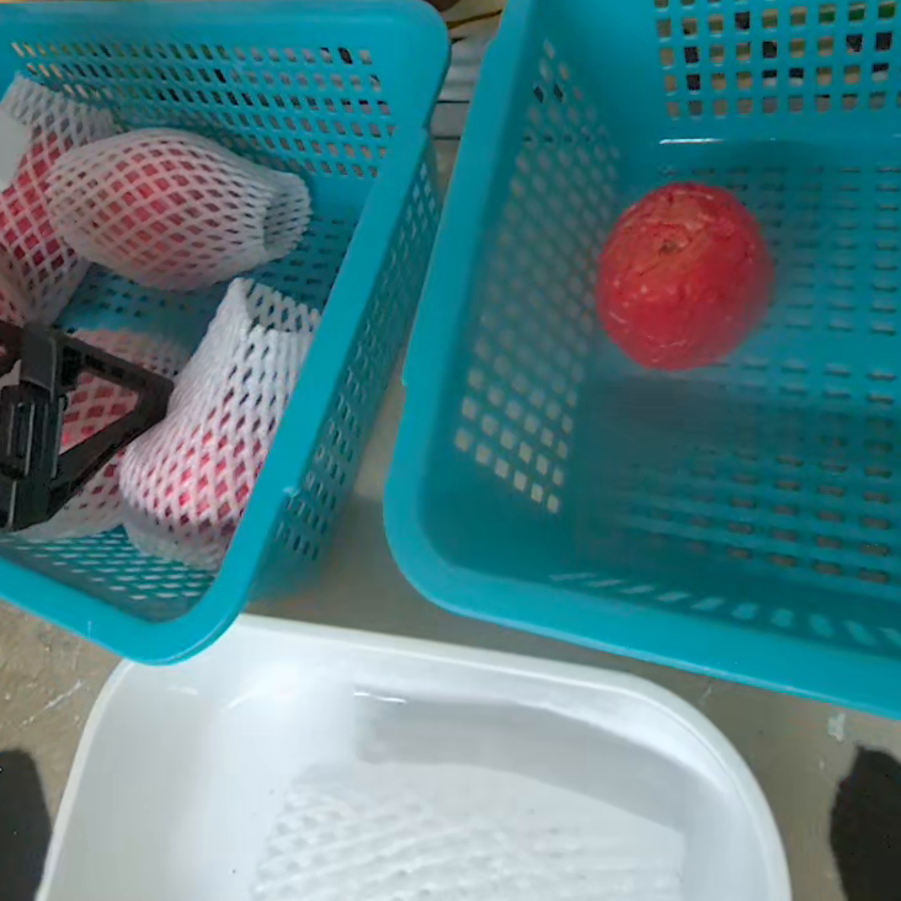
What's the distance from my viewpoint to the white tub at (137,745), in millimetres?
325 mm.

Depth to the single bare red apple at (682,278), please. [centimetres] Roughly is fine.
30 cm.

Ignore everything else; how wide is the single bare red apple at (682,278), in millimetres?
67 mm.

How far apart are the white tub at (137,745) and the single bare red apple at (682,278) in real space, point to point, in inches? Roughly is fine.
11 in.

